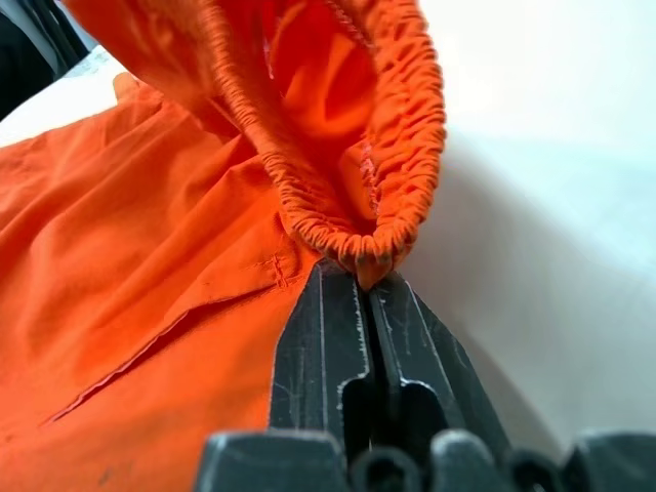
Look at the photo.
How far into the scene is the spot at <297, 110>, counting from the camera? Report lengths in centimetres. Approx. 11.8 cm
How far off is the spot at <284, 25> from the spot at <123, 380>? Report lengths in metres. Approx. 0.121 m
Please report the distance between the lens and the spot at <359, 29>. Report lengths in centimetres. Approx. 8.8 cm
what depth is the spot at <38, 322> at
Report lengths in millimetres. Approx. 160 mm
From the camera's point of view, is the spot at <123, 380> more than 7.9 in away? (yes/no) No
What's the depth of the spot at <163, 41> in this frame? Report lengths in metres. Approx. 0.143 m
